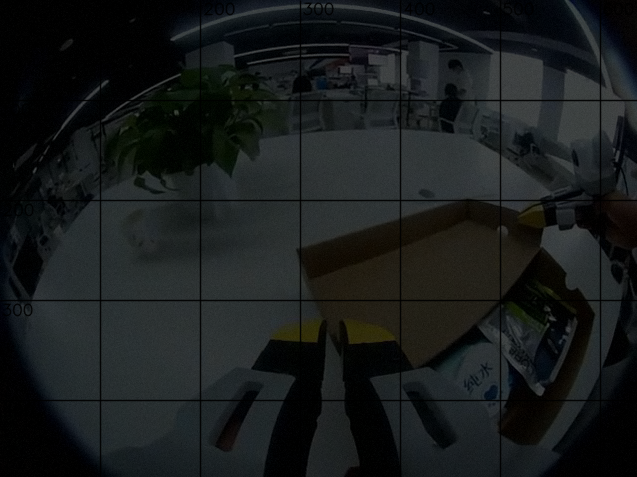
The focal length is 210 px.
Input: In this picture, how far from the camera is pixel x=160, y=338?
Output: ~0.196 m.
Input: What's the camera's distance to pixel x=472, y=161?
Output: ~0.620 m.
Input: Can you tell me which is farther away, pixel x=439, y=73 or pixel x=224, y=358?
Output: Pixel x=439, y=73.
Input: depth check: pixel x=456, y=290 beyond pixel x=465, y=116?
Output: Nope.
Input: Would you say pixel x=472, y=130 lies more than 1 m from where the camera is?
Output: Yep.
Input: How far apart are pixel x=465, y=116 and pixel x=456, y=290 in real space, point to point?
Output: ~3.239 m.
